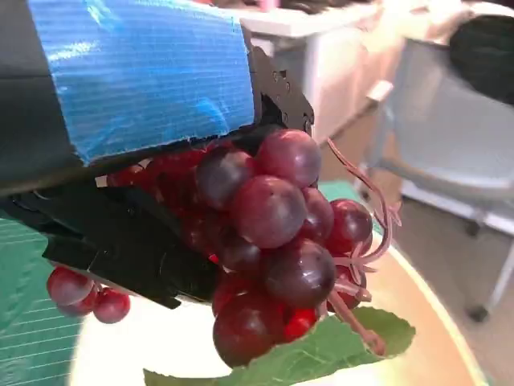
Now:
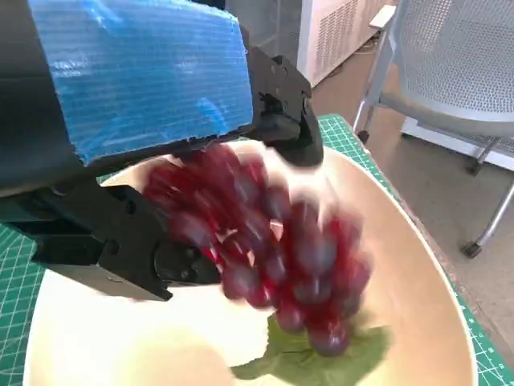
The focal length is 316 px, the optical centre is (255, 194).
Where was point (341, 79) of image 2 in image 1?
[341, 143]
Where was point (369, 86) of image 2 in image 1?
[369, 150]
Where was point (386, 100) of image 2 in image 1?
[386, 164]
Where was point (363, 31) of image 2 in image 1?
[360, 102]
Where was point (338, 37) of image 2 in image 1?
[338, 105]
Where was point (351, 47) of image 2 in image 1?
[349, 114]
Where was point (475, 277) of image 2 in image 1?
[487, 346]
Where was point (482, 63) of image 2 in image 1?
[473, 134]
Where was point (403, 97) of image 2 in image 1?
[401, 162]
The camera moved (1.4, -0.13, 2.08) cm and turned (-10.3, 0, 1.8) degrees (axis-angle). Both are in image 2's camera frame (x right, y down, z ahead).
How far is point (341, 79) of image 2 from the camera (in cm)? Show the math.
Match in image 1: (341, 143)
Lens distortion: small
Without the rotation = (341, 143) rotated by (10.3, 0, -1.8) degrees = (342, 79)
Shift in x = 342 − 341 = 1 px, too small to triangulate
Depth ≈ 197.9 cm
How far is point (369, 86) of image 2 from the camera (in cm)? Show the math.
Match in image 1: (369, 150)
Lens distortion: small
Without the rotation = (369, 150) rotated by (10.3, 0, -1.8) degrees = (372, 86)
Shift in x = 372 − 369 = 3 px, too small to triangulate
Depth ≈ 103.8 cm
